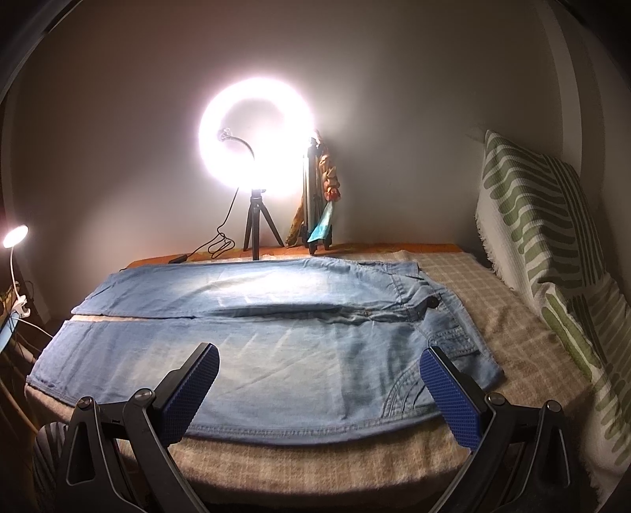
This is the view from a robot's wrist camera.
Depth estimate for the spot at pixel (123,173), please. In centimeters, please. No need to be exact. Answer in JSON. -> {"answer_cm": 55}
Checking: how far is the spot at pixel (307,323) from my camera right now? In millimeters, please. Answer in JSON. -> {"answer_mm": 403}
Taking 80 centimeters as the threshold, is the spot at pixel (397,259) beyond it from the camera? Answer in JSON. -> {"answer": false}
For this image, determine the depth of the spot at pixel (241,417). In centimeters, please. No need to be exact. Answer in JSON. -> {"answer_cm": 25}
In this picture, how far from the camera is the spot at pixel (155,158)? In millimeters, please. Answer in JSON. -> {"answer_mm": 551}
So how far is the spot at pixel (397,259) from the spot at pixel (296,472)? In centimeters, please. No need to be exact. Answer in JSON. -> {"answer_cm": 57}
